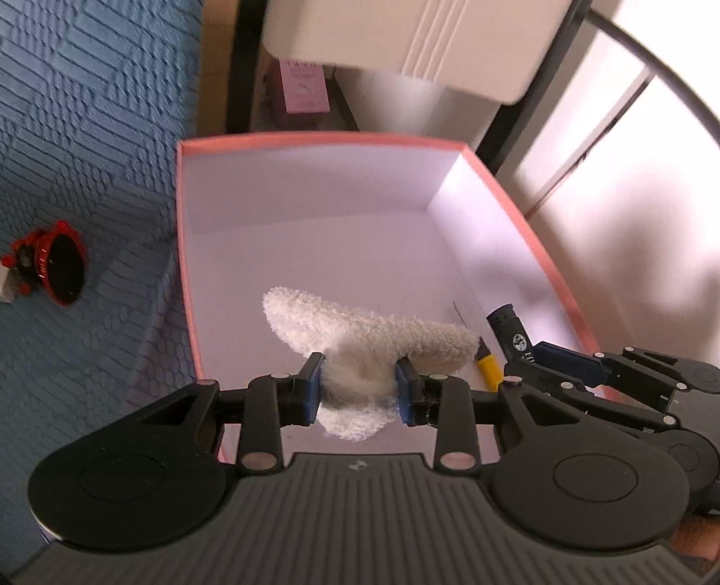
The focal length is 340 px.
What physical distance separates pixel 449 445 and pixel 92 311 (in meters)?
0.326

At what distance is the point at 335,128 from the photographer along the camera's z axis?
3.582ft

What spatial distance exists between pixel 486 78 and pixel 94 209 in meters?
0.418

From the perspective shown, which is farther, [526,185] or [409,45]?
[526,185]

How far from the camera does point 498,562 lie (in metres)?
0.035

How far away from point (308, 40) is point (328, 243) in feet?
0.692

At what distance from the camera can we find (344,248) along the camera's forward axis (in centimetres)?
37.1

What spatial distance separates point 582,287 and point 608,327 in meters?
0.068

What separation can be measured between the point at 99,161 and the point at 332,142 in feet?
0.708

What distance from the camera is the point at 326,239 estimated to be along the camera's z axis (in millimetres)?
368

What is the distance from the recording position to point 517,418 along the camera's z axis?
7.6 centimetres

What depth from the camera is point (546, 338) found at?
30.2 cm

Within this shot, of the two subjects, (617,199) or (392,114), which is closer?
(617,199)

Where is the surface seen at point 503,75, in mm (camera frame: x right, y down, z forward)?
(152, -226, 292)

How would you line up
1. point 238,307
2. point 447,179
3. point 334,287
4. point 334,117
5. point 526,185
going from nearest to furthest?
point 238,307
point 334,287
point 447,179
point 526,185
point 334,117

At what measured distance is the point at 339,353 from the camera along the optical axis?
140 millimetres

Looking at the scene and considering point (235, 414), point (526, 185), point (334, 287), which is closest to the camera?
point (235, 414)

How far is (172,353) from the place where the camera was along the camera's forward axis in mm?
258

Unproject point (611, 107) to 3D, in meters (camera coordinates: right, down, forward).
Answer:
(0.305, -0.217, 0.288)

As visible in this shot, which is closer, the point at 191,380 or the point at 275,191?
the point at 191,380

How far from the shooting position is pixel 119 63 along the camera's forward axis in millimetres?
159

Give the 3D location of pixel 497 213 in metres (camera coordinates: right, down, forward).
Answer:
(0.145, -0.076, 0.337)

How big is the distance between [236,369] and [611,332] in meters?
0.441
